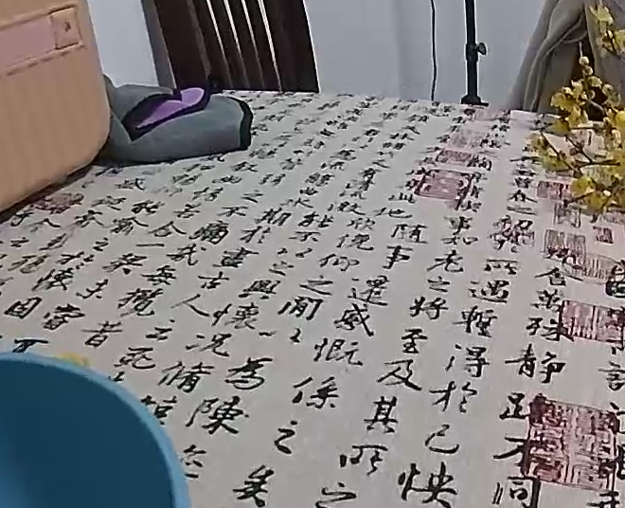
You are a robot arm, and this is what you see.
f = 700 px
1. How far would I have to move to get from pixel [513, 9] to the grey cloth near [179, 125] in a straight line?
55.0 in
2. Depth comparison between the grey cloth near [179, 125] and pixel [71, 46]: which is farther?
the grey cloth near [179, 125]
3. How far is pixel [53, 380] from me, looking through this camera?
6.8 in
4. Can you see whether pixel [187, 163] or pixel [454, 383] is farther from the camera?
pixel [187, 163]
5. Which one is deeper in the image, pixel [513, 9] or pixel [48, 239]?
pixel [513, 9]
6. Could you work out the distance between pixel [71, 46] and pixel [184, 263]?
8.9 in
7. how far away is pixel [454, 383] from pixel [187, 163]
13.8 in
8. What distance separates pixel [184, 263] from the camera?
16.4 in
